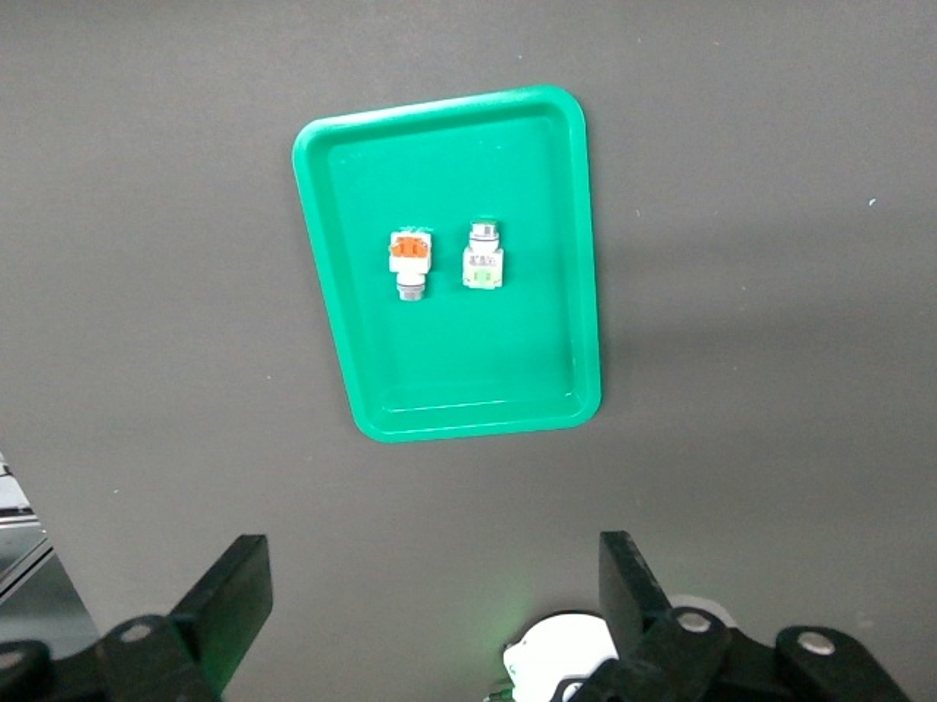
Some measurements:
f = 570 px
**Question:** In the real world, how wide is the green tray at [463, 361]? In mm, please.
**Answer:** roughly 264 mm

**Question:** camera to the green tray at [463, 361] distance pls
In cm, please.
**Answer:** Depth: 60.9 cm.

